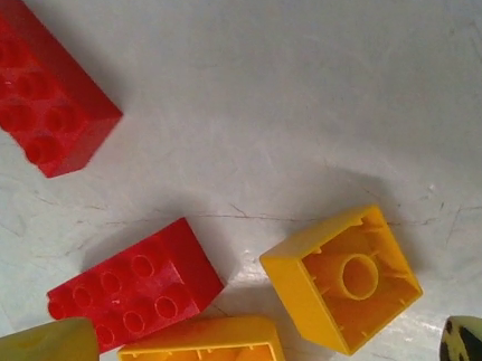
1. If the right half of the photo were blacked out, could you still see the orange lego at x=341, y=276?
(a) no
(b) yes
a
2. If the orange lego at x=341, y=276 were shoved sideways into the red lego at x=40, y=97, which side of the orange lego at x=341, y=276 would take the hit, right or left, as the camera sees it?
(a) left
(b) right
a
